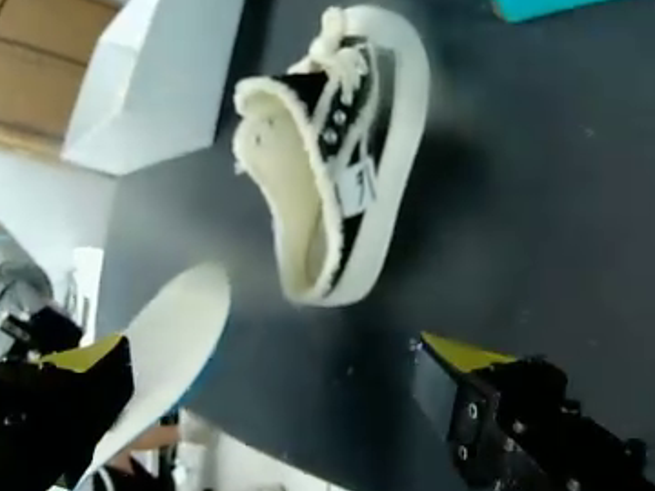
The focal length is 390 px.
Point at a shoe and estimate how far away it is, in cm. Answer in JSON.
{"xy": [330, 131], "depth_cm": 24.4}
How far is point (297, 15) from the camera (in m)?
0.46
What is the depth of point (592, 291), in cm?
17.0
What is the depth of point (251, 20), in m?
0.54
